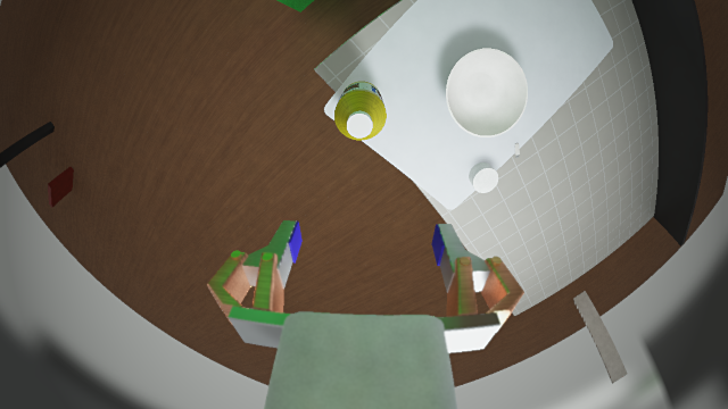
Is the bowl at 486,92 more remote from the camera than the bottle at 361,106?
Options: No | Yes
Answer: Yes
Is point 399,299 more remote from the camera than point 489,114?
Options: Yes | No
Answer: Yes
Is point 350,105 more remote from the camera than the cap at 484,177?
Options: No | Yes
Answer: No
